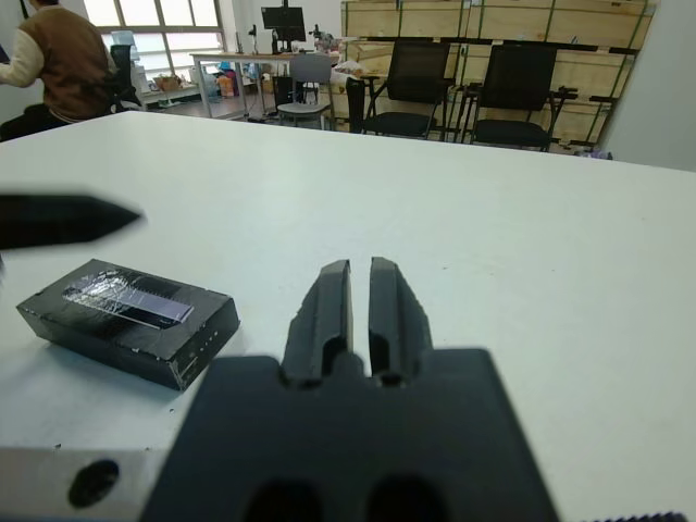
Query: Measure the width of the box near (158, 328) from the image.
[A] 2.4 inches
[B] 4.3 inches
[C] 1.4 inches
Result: A
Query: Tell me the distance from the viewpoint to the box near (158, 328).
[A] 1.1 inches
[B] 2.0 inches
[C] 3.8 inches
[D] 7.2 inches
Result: D
